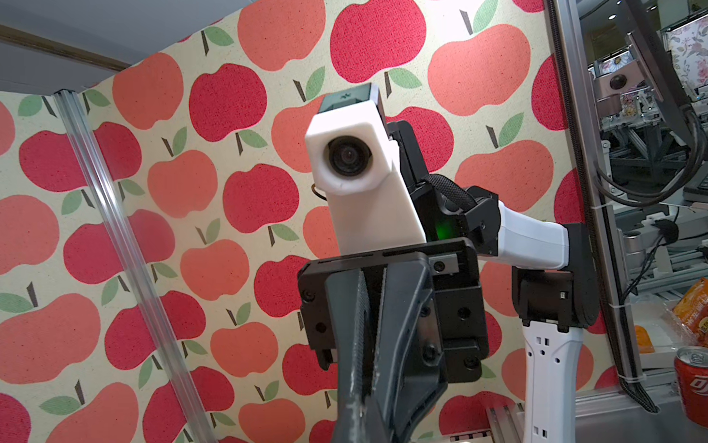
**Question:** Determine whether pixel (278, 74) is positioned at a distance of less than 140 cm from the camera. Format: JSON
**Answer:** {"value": true}

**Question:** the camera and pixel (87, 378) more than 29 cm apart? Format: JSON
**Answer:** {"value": true}

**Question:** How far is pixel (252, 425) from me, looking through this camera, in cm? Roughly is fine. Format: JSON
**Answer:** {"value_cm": 87}

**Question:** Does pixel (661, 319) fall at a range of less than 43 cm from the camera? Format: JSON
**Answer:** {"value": false}

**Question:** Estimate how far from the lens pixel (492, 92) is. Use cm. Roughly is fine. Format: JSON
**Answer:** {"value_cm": 63}

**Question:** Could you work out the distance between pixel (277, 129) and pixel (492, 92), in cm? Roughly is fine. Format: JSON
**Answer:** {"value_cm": 44}

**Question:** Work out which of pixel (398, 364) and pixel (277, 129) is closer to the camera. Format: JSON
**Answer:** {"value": "pixel (398, 364)"}

